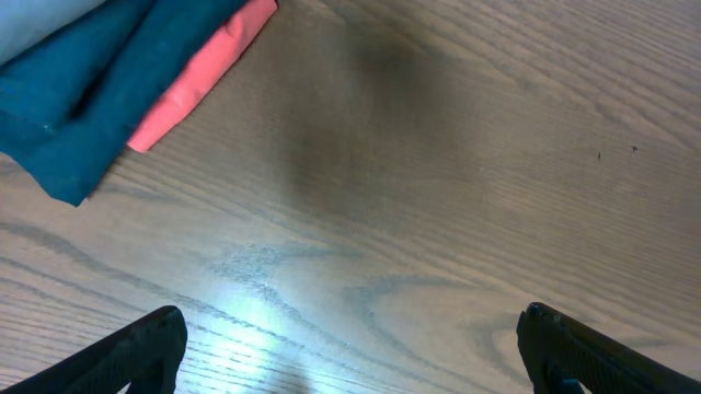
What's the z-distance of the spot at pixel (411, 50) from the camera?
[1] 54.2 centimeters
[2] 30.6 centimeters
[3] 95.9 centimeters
2

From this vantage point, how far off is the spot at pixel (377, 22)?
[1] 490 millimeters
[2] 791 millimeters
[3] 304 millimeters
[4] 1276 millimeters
3

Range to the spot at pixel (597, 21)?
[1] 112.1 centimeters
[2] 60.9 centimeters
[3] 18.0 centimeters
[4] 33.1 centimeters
4

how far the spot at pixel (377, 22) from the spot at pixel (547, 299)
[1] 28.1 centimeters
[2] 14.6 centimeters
1

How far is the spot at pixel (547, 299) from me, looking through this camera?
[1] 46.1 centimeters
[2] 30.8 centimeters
2

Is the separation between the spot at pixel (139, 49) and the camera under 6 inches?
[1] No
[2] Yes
1

